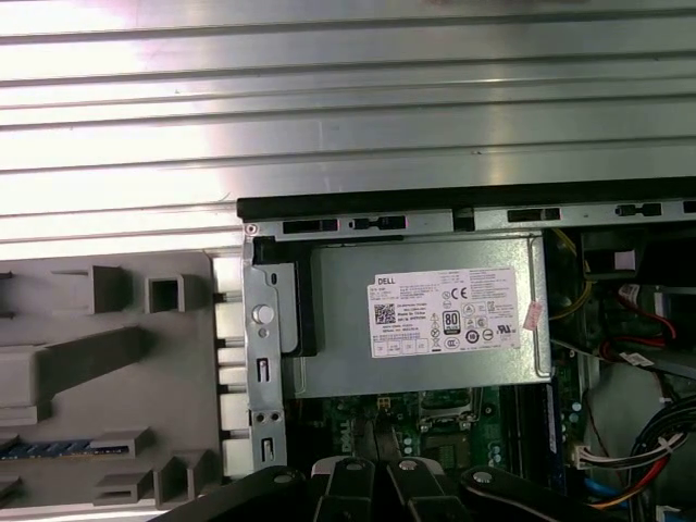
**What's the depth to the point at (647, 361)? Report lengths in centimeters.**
28.5 centimeters

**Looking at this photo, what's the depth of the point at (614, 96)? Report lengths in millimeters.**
391 millimeters

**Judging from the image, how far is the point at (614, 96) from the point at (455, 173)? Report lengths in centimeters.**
16.6 centimeters

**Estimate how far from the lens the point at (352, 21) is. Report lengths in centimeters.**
38.6 centimeters

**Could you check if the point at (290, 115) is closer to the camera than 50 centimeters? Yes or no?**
yes

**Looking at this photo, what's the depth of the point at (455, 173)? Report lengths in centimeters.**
38.6 centimeters

